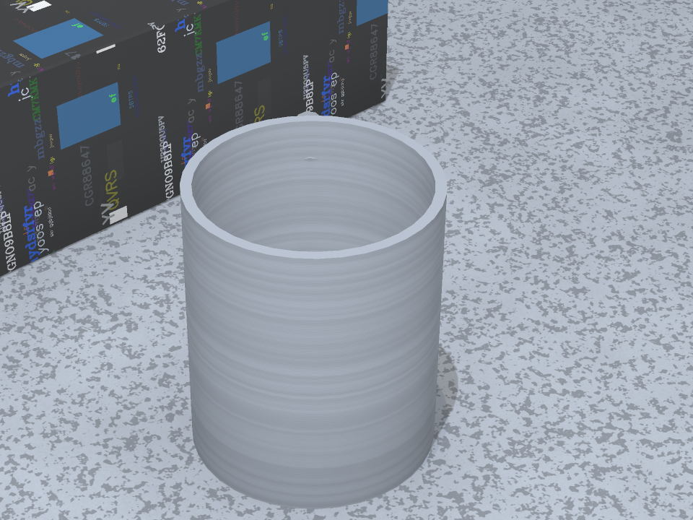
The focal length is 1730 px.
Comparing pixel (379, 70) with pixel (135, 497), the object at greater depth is pixel (379, 70).
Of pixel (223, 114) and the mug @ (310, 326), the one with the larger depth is pixel (223, 114).
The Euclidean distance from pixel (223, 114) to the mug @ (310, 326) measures 0.18 m.
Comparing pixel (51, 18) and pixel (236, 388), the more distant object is pixel (51, 18).
